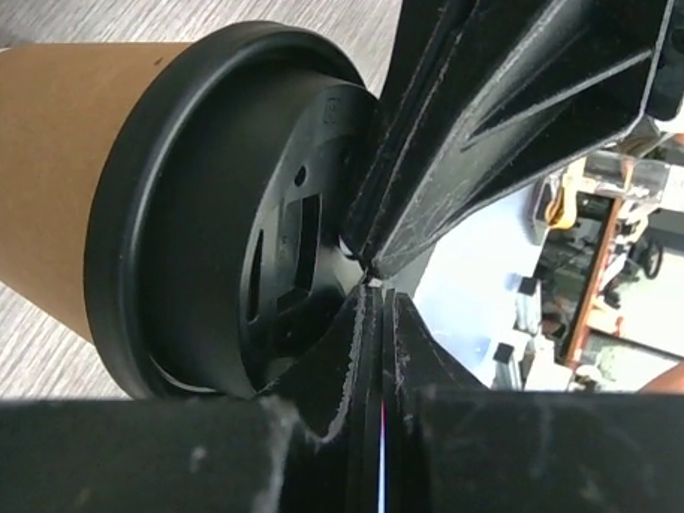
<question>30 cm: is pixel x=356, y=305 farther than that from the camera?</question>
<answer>no</answer>
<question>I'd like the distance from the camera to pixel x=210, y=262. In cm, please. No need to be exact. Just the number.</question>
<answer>10</answer>
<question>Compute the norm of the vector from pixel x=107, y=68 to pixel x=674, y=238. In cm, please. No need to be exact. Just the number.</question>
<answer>431</answer>
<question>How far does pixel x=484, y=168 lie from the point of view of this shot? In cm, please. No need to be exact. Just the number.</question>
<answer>14</answer>
